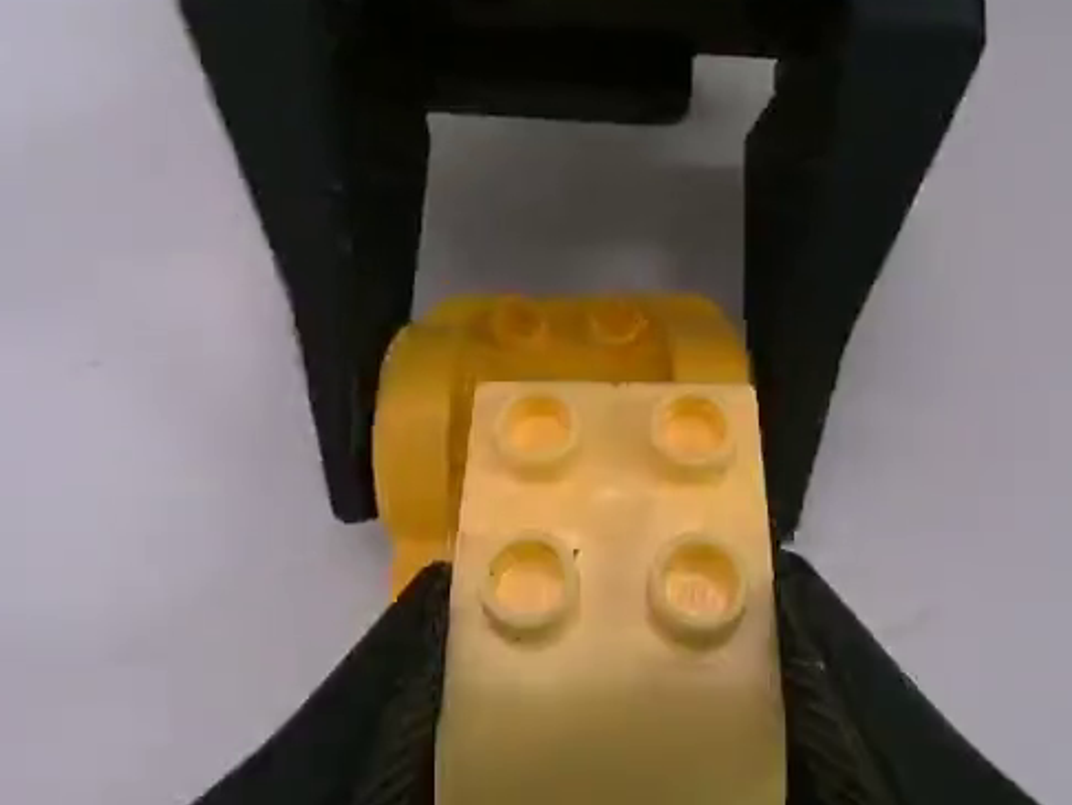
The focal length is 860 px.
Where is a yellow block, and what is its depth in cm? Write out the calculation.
Location: (614, 682)
Opposite edges: (451, 598), (773, 598)
Size in the image = 773 − 451 = 322 px
Real size ≈ 3.2 cm
Distance = focal length × real size ÷ size in the image = 860 × 3.2 ÷ 322 = 8.5 cm
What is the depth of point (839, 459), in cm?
15.3
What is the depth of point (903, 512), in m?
0.148
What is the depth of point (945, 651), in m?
0.135
